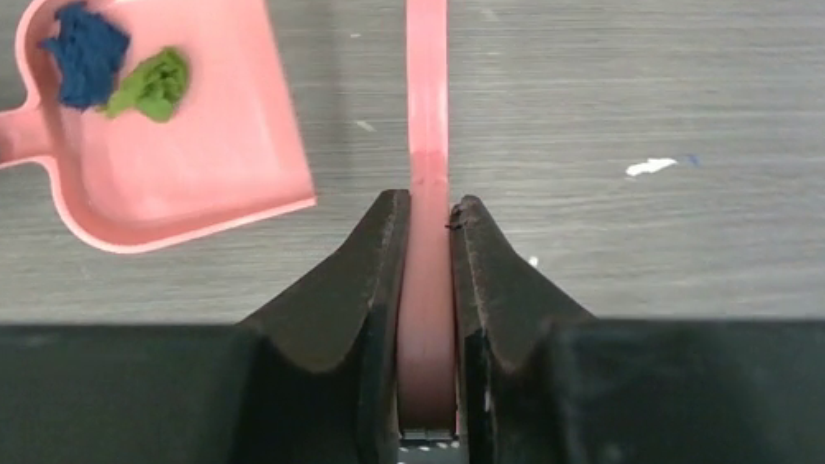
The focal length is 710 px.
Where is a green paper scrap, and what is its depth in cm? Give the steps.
Position in the image: (150, 91)
Opposite edges: (129, 74), (177, 105)
Size in pixels = √((177 − 129)² + (105 − 74)²) = 57 px
Real size ≈ 3.0 cm
Distance from the camera = focal length × real size ÷ size in pixels = 710 × 3.0 ÷ 57 = 37.4 cm
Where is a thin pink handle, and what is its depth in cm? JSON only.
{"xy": [15, 129], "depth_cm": 34.7}
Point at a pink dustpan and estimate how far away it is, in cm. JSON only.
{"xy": [185, 178], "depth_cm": 38.3}
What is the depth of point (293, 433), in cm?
4.9
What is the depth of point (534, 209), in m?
0.411
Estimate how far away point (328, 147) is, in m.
0.395
